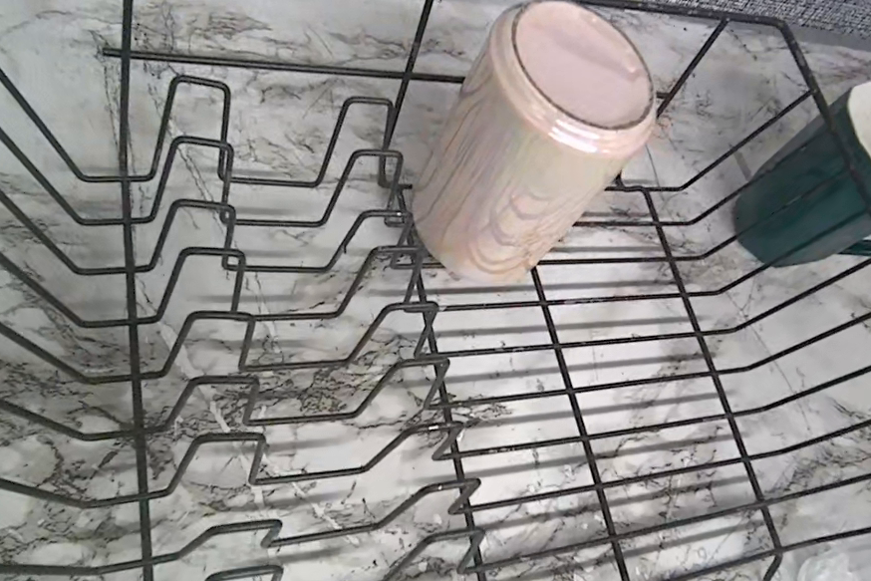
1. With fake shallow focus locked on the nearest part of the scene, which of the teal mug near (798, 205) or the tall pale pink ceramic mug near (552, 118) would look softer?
The teal mug
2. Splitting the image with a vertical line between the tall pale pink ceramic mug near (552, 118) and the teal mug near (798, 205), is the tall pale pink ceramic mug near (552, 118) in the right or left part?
Left
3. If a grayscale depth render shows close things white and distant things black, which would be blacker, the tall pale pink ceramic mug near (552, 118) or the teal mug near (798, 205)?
The teal mug
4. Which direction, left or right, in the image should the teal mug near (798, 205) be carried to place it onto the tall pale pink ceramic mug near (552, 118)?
Left
